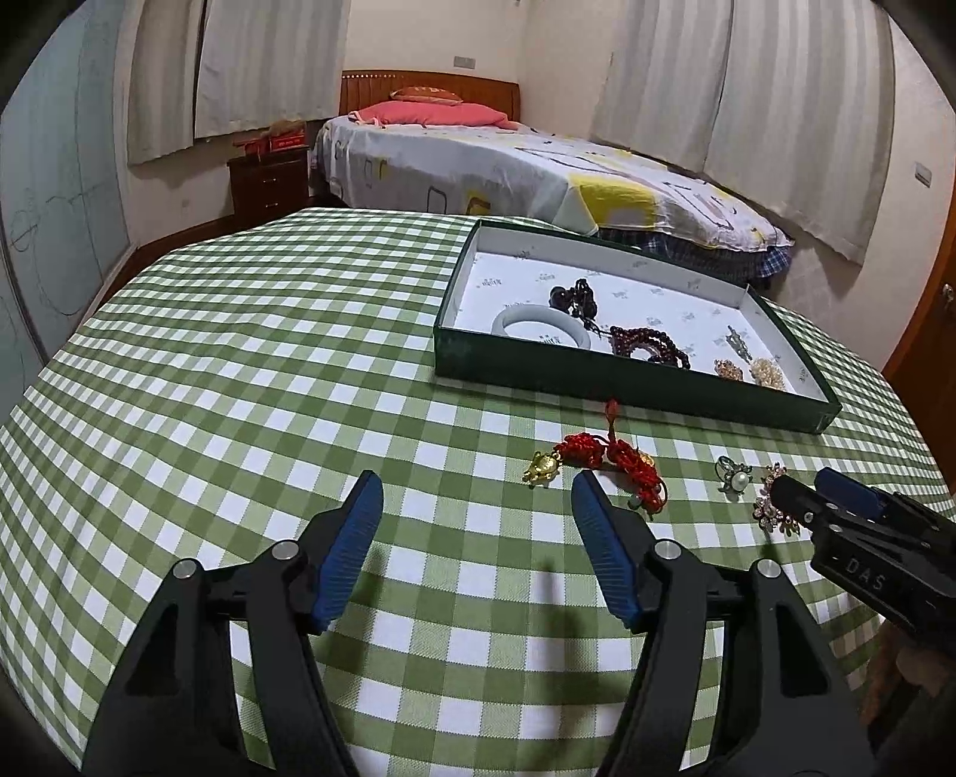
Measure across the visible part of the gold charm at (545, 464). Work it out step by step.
Physical span ≈ 1.9 cm
Edge pixels: (534, 485), (553, 451)
Span in the image = √((553 - 534)² + (485 - 451)²) = 39 px
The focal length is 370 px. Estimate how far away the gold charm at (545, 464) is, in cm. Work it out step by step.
Depth = focal length × physical span / span in the image = 370 × 1.9 / 39 = 18.0 cm
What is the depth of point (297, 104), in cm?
147.3
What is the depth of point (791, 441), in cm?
20.1
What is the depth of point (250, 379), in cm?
19.4
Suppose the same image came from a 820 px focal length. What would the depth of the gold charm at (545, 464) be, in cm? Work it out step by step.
Depth = focal length × physical span / span in the image = 820 × 1.9 / 39 = 39.9 cm
